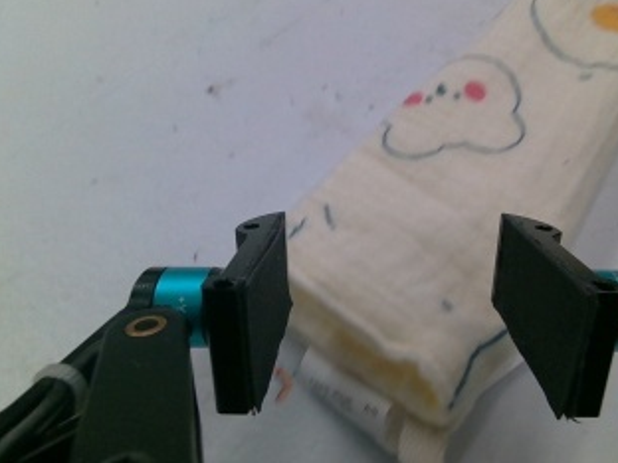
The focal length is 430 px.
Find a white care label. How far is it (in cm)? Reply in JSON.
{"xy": [361, 404], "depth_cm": 11.3}
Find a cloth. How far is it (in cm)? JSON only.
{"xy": [527, 93], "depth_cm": 16.2}
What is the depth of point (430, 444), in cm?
10.9
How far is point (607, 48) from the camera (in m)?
0.175
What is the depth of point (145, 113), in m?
0.192
